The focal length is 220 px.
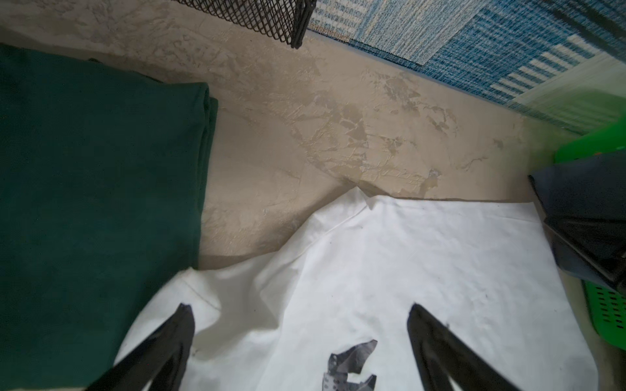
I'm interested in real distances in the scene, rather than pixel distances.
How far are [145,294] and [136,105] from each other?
0.452 feet

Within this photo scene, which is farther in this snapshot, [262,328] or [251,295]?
[251,295]

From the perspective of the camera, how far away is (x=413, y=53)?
1.112ft

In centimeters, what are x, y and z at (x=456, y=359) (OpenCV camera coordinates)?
(4.7, 4.8, 6.6)

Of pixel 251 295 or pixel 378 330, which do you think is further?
pixel 378 330

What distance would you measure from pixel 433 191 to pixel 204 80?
0.313 metres

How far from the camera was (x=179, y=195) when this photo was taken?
178mm

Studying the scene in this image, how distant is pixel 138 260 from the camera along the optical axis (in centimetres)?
16.4

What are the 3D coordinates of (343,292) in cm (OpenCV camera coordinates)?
(4.4, 10.2, 23.1)

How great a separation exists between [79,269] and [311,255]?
0.179 m

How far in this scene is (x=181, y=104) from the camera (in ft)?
0.607

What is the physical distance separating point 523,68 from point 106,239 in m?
0.580

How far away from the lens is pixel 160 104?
7.10 inches

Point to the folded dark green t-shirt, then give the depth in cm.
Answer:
(95, 203), 16.4 cm

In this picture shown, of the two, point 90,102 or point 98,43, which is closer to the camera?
point 90,102

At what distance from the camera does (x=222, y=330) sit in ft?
0.538

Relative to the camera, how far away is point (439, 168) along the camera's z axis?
12.31 inches

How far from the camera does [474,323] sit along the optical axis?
0.279 meters
